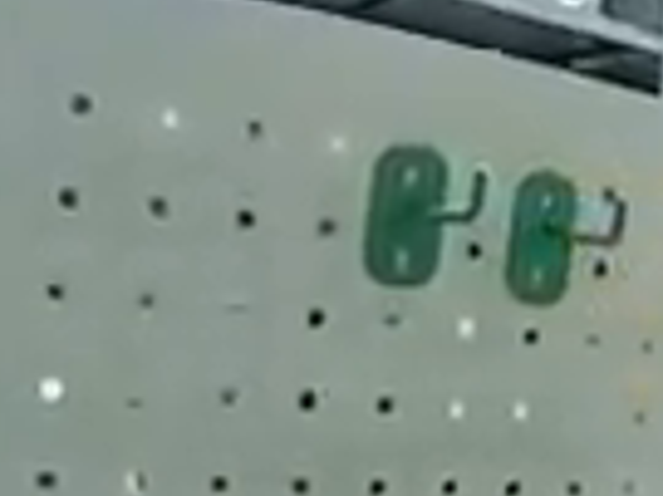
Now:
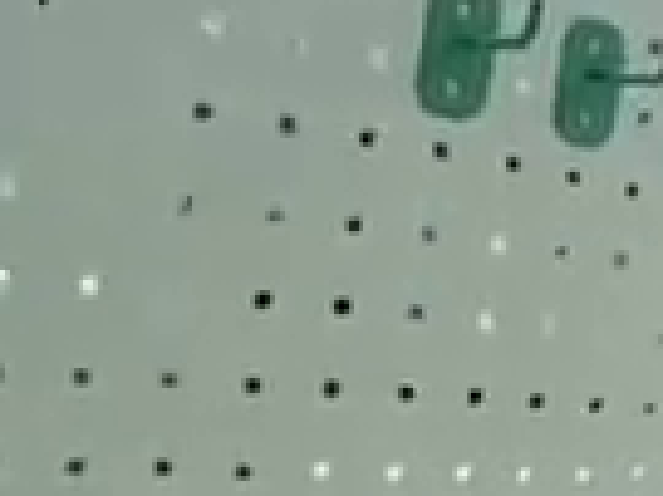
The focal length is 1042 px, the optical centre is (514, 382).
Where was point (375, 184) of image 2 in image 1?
[328, 361]
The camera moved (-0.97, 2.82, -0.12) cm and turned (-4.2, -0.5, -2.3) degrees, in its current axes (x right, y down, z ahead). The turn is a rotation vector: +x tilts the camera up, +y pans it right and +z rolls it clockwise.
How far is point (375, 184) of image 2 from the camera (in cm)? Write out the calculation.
In image 1: (328, 361)
Lens distortion: small
Without the rotation = (328, 361) rotated by (4.2, 0.5, 2.3) degrees = (339, 277)
Shift in y = 277 - 184 = 93 px
Pixels from centre = 277 - 382 = -105 px
Depth = (focal length * move down - pixels from centre * move ahead) / shift = (1042 * 2.82 - (-105) * (-0.12)) / 93 = (2938.44 - 12.6) / 93 = 2925.84 / 93 = 31.5 cm
